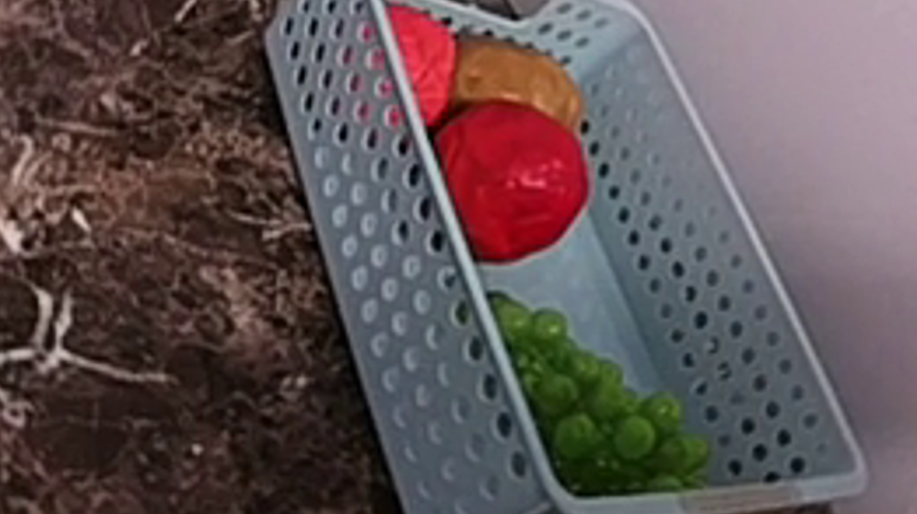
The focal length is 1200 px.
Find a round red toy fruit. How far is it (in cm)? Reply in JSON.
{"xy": [516, 169], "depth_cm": 50.2}
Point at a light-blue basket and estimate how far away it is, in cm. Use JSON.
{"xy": [663, 281], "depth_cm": 61.0}
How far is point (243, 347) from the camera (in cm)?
43.0
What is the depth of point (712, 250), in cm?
59.2
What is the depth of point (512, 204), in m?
0.504
